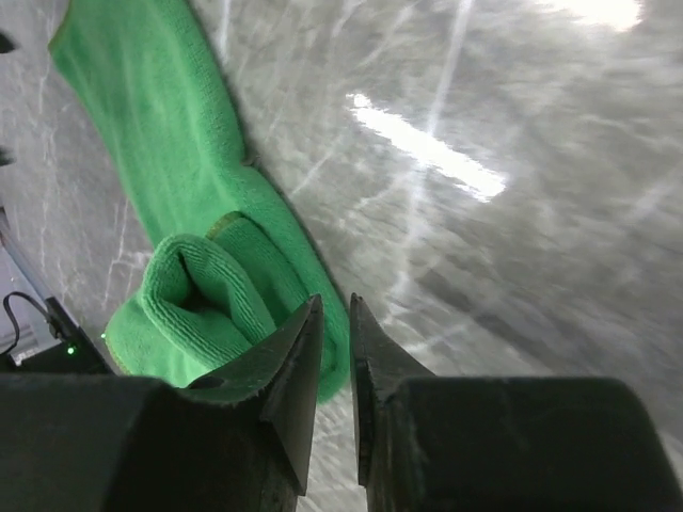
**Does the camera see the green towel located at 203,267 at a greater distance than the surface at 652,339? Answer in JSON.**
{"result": true}

